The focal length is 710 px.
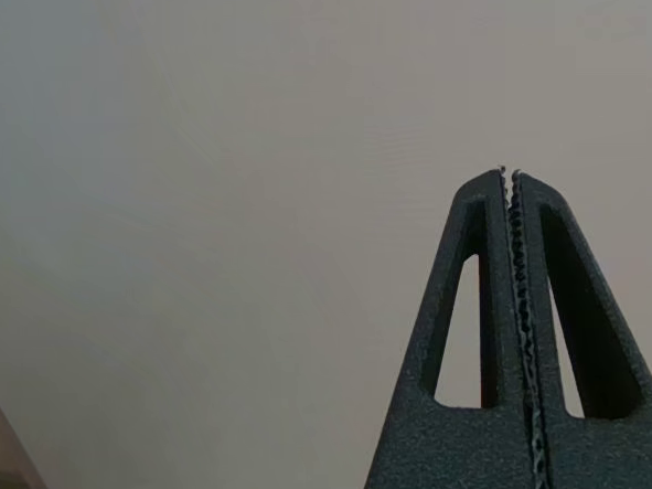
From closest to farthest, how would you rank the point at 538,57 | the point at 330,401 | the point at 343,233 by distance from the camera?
the point at 538,57
the point at 343,233
the point at 330,401

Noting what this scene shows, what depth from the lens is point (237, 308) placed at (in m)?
0.655

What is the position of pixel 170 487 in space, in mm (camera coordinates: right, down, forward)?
(-175, 281, 866)

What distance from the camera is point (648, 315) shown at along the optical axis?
0.554m

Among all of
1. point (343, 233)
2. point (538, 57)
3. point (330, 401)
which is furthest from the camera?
point (330, 401)

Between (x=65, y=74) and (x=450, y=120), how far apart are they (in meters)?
0.280

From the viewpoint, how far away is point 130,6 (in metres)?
0.499

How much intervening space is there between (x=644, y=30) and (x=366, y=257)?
0.275 meters

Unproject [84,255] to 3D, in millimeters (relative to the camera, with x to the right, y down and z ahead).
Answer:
(-205, 9, 656)

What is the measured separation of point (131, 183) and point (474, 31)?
0.984 ft

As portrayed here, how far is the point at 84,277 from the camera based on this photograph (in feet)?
2.213

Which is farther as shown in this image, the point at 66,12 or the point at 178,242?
the point at 178,242

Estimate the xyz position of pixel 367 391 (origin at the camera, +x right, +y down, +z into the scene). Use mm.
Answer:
(43, 140, 686)

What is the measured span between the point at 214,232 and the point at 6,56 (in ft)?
0.638

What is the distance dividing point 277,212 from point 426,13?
0.203 m

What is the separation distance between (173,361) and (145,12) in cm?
34.9

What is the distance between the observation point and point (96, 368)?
753 millimetres

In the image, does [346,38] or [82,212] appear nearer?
[346,38]

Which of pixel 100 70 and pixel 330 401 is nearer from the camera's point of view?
pixel 100 70

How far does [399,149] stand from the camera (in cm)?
51.6

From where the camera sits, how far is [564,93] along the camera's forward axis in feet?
1.503

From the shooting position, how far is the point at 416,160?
51.8 centimetres

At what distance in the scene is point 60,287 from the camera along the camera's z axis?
69.1 centimetres
